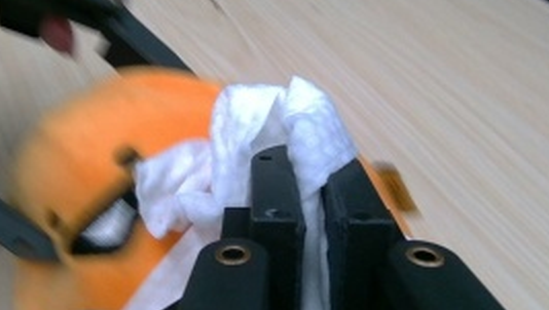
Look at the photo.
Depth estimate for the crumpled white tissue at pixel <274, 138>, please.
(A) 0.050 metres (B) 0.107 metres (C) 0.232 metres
B
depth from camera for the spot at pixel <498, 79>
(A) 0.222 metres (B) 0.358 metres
B
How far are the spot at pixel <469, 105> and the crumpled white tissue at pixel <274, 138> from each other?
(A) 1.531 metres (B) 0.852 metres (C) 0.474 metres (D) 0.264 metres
D
